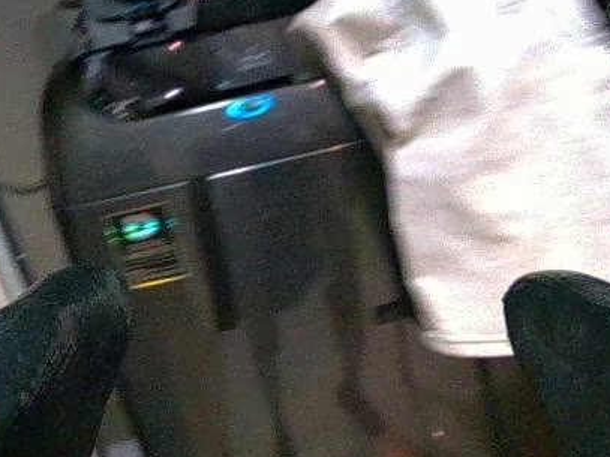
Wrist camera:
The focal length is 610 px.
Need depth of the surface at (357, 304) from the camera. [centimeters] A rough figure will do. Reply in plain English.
The distance from the camera to the surface at (357, 304) is 49 cm.
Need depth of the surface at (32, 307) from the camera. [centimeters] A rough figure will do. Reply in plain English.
The distance from the camera to the surface at (32, 307) is 8 cm.
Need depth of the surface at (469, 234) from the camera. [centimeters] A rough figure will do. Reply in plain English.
The distance from the camera to the surface at (469, 234) is 42 cm.
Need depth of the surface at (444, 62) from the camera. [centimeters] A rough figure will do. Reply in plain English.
The distance from the camera to the surface at (444, 62) is 38 cm.
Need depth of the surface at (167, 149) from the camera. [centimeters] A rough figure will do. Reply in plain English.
The distance from the camera to the surface at (167, 149) is 43 cm.
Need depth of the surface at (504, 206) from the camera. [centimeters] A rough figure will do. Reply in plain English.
The distance from the camera to the surface at (504, 206) is 41 cm.
